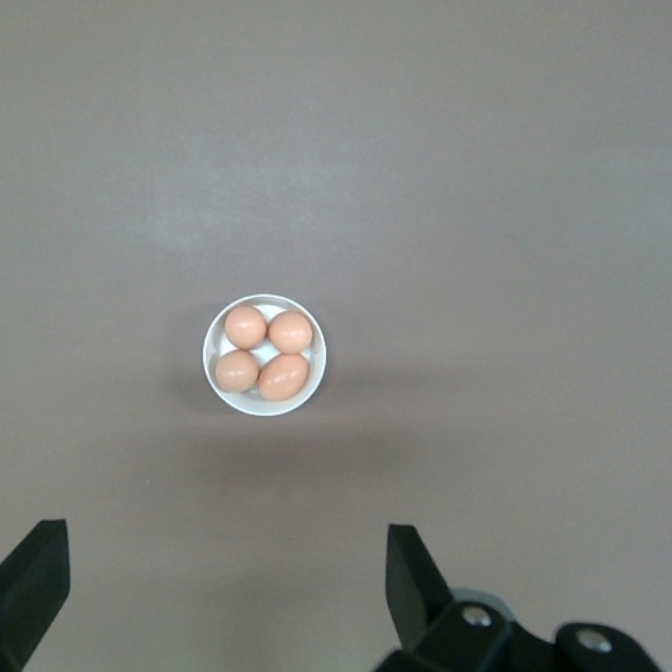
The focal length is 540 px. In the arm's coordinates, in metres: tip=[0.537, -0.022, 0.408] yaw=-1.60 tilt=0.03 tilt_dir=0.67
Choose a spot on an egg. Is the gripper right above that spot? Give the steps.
Egg: at (282, 378)
Going straight down, the gripper lands at: (260, 362)
Error right in the picture ~ 0.021 m
Error up in the picture ~ -0.013 m
Picture right, in the arm's axes = (cos(yaw), sin(yaw)) = (cos(-1.60), sin(-1.60)) = (-0.029, -1.000)
Picture up, in the arm's axes = (-sin(yaw), cos(yaw)) = (1.000, -0.029)
Move = error right * picture right + error up * picture up = 0.021 * (-0.029, -1.000) + (-0.013) * (1.000, -0.029) = (-0.014, -0.021) m
Target = tip + move = (0.537, -0.022) + (-0.014, -0.021) = (0.523, -0.043) m
Length of the move = sqrt((-0.014)**2 + (-0.021)**2) = 0.025 m
Lined up (within 0.02 m)? 0.025 >= 0.02, so no
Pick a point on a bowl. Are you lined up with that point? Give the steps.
Bowl: at (269, 304)
Going straight down, the gripper lands at: (260, 362)
Error right in the picture ~ 0.010 m
Error up in the picture ~ 0.056 m
Picture right, in the arm's axes = (cos(yaw), sin(yaw)) = (cos(-1.60), sin(-1.60)) = (-0.029, -1.000)
Picture up, in the arm's axes = (-sin(yaw), cos(yaw)) = (1.000, -0.029)
Move = error right * picture right + error up * picture up = 0.010 * (-0.029, -1.000) + 0.056 * (1.000, -0.029) = (0.056, -0.012) m
Target = tip + move = (0.537, -0.022) + (0.056, -0.012) = (0.593, -0.034) m
Length of the move = sqrt(0.056**2 + (-0.012)**2) = 0.057 m
Lined up (within 0.02 m)? 0.057 >= 0.02, so no
